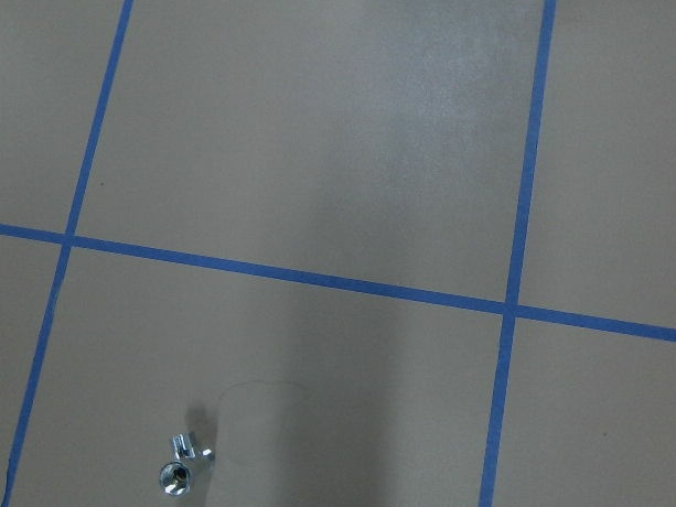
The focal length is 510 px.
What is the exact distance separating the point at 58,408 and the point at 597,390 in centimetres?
45.4

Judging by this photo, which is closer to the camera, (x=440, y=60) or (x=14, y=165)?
(x=440, y=60)

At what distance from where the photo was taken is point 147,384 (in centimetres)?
44.3

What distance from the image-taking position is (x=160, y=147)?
475 mm

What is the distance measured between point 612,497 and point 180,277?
39.1 centimetres

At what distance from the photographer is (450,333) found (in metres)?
0.417

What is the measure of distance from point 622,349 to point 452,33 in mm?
303

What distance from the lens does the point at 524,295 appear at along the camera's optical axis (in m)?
0.414

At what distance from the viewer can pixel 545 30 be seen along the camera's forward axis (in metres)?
0.445

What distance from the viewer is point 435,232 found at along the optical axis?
0.431m

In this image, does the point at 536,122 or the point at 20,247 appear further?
the point at 20,247

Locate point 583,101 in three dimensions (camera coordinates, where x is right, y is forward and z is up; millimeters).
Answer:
(208, 431, 128)

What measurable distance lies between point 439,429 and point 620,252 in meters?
0.203

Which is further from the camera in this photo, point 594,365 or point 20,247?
point 20,247

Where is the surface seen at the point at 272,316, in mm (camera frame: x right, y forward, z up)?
(-56, 438, -55)

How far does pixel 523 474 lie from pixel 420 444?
0.081 metres

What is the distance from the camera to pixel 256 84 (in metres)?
0.472

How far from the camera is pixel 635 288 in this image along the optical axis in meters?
0.404

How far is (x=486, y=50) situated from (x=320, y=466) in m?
0.384

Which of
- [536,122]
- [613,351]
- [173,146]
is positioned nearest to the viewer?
[613,351]

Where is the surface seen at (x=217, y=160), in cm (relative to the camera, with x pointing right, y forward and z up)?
(-11.0, 46.6, 8.5)

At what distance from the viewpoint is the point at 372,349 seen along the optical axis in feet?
1.386

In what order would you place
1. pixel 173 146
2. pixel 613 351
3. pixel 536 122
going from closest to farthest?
pixel 613 351 < pixel 536 122 < pixel 173 146
